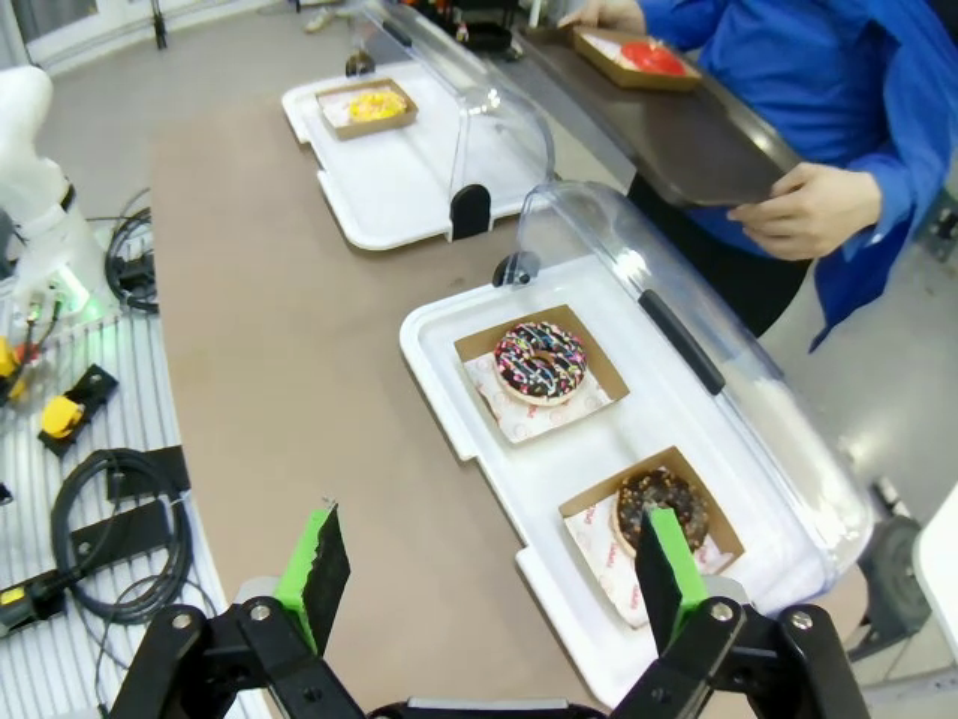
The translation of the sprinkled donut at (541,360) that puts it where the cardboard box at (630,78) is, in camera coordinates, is 12.5 centimetres to the right, 34.9 centimetres up and 4.6 centimetres forward.
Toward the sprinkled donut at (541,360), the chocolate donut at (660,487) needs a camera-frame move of 10.8 centimetres to the left, 12.0 centimetres up and 5.8 centimetres forward.
